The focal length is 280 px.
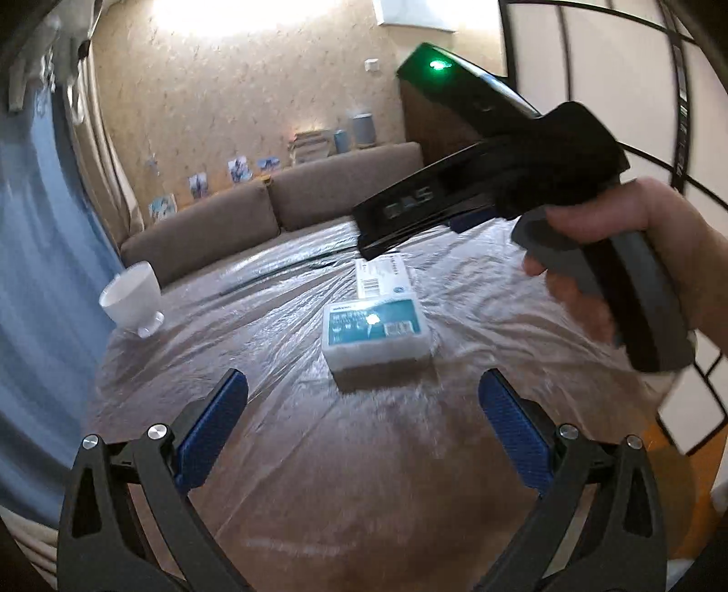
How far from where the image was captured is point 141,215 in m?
1.240

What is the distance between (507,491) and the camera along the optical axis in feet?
0.372

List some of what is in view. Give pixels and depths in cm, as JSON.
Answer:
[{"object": "teal label", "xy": [374, 328], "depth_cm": 19.5}, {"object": "plastic-covered round table", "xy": [346, 478], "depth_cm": 13.8}, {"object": "flat white carton", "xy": [384, 274], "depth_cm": 26.1}]

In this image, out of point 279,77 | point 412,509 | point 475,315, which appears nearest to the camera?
point 412,509

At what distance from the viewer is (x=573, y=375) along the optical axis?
0.158 m

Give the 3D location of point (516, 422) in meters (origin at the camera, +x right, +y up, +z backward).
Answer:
(0.052, -0.042, -0.077)

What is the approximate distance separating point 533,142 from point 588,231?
0.037 meters

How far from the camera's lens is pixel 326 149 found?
150.3 centimetres

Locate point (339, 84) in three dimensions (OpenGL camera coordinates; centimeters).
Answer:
(-13.4, 133.3, -138.4)

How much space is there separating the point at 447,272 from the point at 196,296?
301 mm

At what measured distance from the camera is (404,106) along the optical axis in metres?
1.578

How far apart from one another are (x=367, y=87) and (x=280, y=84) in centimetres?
56.6

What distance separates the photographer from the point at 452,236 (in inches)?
12.91

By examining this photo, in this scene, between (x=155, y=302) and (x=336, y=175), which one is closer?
(x=155, y=302)

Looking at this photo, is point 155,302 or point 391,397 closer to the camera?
point 391,397

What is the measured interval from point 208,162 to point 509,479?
1806 mm

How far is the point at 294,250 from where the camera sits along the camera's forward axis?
1.175 feet

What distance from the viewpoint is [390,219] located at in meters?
0.121
